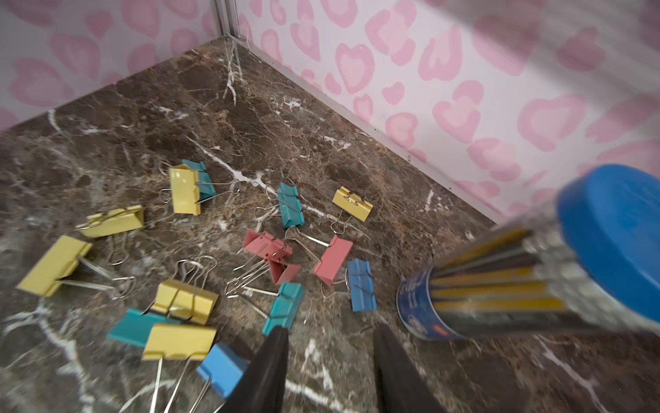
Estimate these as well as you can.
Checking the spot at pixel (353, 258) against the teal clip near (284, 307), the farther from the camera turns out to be the spot at pixel (353, 258).
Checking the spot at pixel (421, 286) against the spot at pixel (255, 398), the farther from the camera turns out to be the spot at pixel (421, 286).
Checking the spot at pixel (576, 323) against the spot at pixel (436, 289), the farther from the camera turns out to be the spot at pixel (436, 289).
